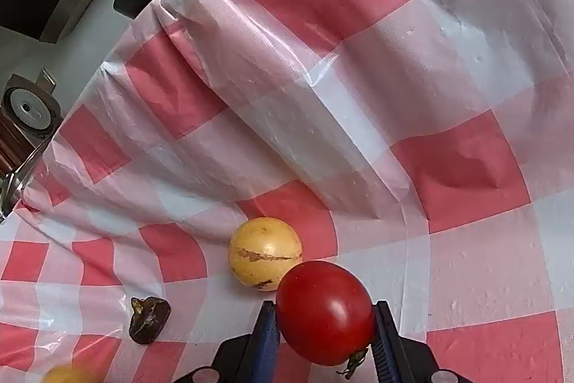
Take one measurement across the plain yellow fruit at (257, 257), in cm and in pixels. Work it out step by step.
Actual size ≈ 4.2 cm
Edge pixels: (238, 279), (287, 224)
Size in pixels = √((287 - 238)² + (279 - 224)²) = 74 px
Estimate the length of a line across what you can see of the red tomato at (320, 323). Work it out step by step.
Actual size ≈ 3.3 cm
Edge pixels: (304, 357), (346, 270)
Size in pixels = √((346 - 304)² + (357 - 270)²) = 97 px
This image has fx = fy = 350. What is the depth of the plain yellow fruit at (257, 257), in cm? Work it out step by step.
Distance = focal length · actual size / size in pixels = 350 · 4.2 / 74 = 19.9 cm
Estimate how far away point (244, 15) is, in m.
0.121
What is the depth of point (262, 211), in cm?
21.5
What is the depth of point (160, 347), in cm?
23.8
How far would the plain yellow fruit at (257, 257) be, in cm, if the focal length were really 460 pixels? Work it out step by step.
Distance = focal length · actual size / size in pixels = 460 · 4.2 / 74 = 26.1 cm
